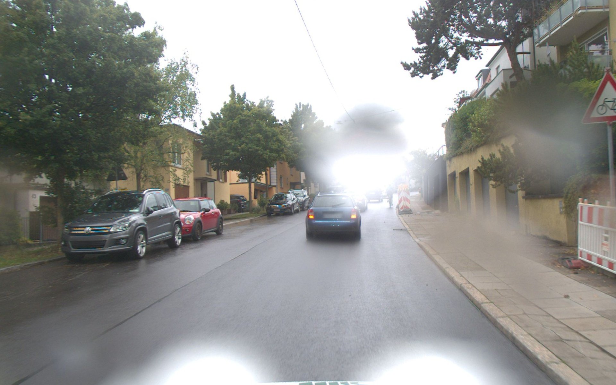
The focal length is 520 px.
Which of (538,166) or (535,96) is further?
(538,166)

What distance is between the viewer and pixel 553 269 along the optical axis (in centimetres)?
831

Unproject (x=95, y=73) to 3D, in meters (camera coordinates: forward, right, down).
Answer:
(13.17, -5.53, -2.80)

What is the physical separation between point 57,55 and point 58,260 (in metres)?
4.77

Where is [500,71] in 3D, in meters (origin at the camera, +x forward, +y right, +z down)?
(34.73, 12.53, -7.52)

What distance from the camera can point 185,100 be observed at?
2932cm

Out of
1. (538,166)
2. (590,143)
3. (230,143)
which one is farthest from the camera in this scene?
(230,143)

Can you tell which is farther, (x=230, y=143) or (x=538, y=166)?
(x=230, y=143)

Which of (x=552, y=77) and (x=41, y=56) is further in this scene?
(x=41, y=56)

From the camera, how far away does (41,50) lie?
41.0ft

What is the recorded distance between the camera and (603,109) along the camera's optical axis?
7869 mm

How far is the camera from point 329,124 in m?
66.4

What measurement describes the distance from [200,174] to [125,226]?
26.9 meters

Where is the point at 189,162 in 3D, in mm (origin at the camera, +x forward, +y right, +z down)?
(34295, -8196, -1686)

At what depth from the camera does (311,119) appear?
58.5m

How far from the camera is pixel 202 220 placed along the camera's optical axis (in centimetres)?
1772

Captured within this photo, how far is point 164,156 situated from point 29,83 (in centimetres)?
1951

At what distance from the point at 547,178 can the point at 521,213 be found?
1196mm

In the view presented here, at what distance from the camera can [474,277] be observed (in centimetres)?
824

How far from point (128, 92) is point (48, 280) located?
6.24m

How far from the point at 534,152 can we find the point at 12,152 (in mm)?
13994

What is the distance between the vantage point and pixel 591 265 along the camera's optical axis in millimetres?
8351

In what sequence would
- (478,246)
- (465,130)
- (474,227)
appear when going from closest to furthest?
(478,246) → (474,227) → (465,130)
